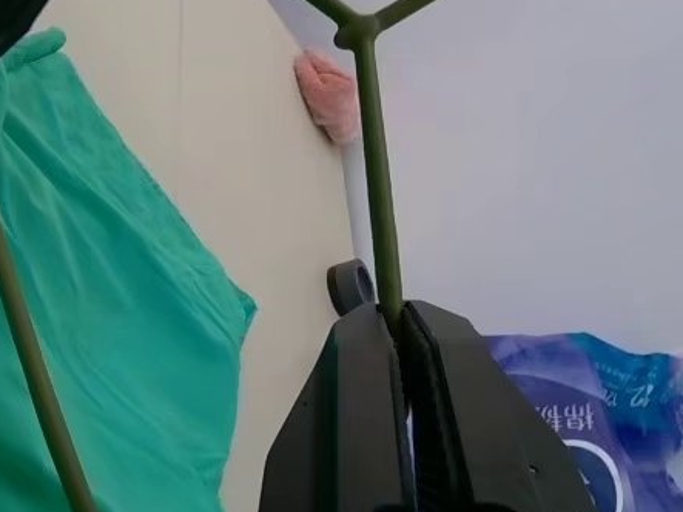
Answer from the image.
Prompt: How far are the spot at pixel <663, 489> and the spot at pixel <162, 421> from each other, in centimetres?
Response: ~39.2 centimetres

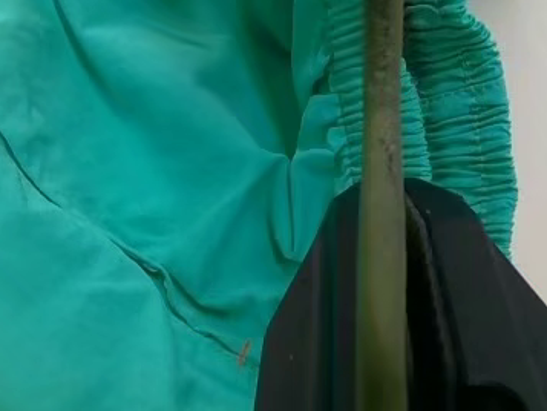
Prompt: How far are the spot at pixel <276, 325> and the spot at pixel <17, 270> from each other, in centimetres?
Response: ~10.3 centimetres

